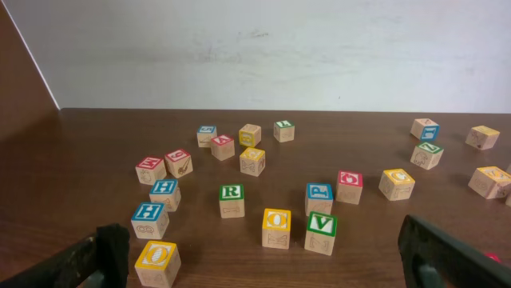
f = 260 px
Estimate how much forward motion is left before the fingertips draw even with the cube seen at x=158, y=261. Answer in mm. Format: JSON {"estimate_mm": 99}
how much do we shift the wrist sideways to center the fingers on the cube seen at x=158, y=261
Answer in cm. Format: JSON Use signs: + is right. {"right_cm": -9.1}
